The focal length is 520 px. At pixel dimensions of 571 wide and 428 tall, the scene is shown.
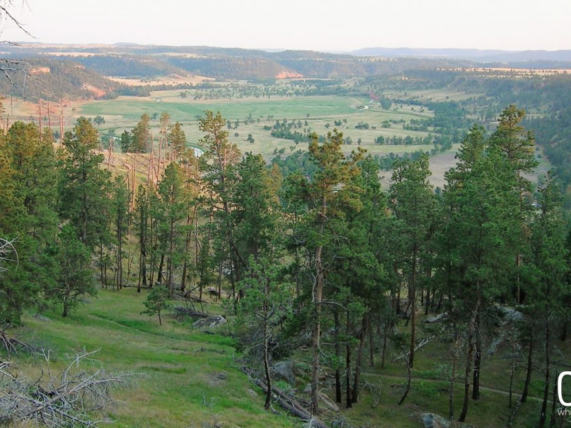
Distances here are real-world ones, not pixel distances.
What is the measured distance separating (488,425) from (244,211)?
1875 centimetres

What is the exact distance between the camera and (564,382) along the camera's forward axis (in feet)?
102

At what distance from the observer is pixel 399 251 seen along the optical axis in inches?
1202

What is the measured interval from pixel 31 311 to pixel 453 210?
2827cm

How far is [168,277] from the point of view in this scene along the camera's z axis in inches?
1881

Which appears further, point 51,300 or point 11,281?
point 51,300

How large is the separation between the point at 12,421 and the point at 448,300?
23621 mm

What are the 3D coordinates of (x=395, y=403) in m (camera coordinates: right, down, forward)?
(6.13, 10.57, 29.17)

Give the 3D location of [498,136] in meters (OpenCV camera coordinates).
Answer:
(16.14, -5.84, 39.57)

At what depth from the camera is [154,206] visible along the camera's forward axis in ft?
138

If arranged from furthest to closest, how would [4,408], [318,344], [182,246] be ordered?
[182,246] > [318,344] > [4,408]

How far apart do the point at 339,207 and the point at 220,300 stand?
30.1 meters

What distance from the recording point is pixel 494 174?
3049 cm

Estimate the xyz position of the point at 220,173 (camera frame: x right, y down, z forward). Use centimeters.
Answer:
(-443, -278, 3589)

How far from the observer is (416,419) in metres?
26.8

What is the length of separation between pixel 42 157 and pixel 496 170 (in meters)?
29.6

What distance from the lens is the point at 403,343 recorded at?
30103mm

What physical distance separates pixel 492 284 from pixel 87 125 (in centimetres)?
3572

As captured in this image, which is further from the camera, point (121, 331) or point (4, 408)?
point (121, 331)

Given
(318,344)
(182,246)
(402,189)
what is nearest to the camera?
(318,344)

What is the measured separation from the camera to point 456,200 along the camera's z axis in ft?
92.0

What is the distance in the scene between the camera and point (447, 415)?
2828 centimetres
